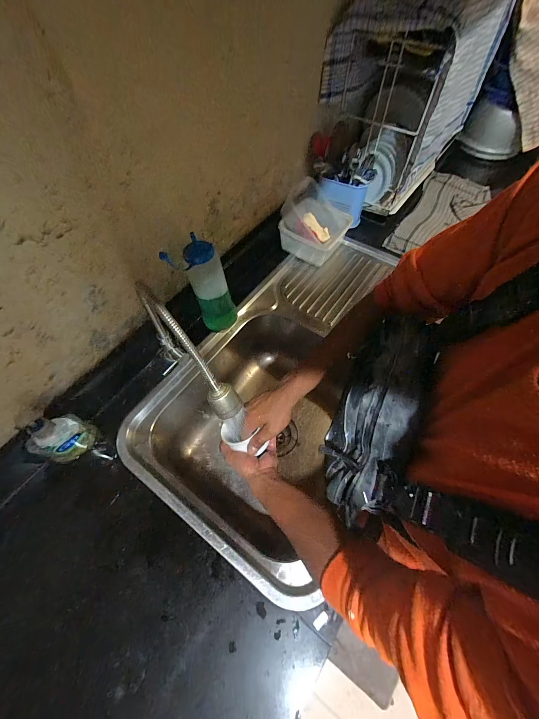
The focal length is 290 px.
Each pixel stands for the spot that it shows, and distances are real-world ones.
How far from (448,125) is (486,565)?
1168 mm

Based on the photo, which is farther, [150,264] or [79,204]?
[150,264]

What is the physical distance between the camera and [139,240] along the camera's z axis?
1.704ft

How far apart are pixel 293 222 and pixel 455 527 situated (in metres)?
0.763

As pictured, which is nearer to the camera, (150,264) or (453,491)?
(453,491)

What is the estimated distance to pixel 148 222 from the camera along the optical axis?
51.3 centimetres

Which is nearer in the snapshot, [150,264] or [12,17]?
[12,17]

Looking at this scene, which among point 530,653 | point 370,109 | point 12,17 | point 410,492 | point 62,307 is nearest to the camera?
point 530,653

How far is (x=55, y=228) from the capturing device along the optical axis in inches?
15.62

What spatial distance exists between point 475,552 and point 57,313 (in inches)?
22.89

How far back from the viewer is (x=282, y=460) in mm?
740

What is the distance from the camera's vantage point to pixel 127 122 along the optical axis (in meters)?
0.413

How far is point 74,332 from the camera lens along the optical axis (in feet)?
1.649

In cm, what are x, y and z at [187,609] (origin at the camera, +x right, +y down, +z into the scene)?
(-12.8, 38.9, 44.8)

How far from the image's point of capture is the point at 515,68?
0.916 meters

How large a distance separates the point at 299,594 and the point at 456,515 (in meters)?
0.376

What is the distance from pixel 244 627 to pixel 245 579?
0.059 m

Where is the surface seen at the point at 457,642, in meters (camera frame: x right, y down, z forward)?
(0.122, 0.183, 0.186)

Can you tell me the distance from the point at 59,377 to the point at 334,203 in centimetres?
83.2

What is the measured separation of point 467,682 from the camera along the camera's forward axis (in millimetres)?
174

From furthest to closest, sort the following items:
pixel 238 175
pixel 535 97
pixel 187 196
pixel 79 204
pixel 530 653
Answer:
1. pixel 535 97
2. pixel 238 175
3. pixel 187 196
4. pixel 79 204
5. pixel 530 653

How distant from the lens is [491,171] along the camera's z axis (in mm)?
1125

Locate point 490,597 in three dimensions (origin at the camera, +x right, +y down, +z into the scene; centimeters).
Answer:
(13.3, 14.3, 17.3)
